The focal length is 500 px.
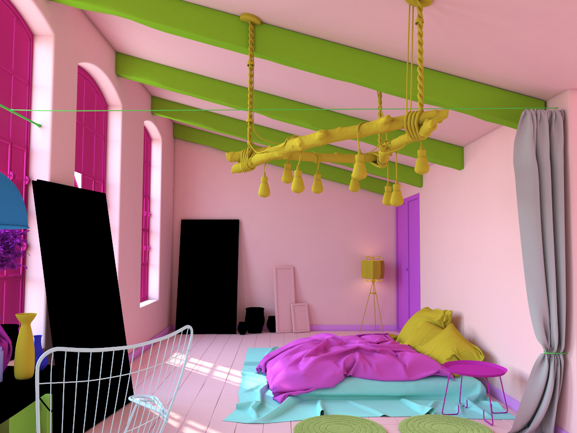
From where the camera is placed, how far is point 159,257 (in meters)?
8.92

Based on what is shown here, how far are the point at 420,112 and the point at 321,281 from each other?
6971 millimetres

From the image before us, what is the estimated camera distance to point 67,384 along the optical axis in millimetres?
4230

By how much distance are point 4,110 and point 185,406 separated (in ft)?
10.6

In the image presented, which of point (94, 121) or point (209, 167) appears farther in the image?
point (209, 167)

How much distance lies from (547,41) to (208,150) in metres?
7.43

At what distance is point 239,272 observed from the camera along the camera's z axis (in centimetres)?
996

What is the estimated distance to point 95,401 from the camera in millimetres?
4613

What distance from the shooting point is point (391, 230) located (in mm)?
10084

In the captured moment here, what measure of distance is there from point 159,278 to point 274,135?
325 centimetres

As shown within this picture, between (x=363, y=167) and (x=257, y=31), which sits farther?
(x=257, y=31)

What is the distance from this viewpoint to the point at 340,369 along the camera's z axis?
539 centimetres

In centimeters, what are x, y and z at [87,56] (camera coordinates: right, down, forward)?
(-220, -181, 545)

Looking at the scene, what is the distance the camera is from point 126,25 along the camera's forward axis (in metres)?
5.39

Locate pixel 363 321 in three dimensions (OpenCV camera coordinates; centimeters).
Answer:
(149, 198, 997)

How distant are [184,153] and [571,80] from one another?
7.49 m

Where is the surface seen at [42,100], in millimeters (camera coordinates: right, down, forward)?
(-2280, -1127, 4633)

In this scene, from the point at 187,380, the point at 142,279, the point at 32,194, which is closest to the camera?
the point at 32,194

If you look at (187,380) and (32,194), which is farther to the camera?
(187,380)

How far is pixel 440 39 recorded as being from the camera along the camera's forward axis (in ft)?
12.8

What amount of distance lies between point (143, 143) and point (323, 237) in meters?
3.87

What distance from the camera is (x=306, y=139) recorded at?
3.62 meters

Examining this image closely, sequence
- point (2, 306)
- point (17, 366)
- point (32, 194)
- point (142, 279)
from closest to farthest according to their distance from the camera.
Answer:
point (17, 366), point (2, 306), point (32, 194), point (142, 279)
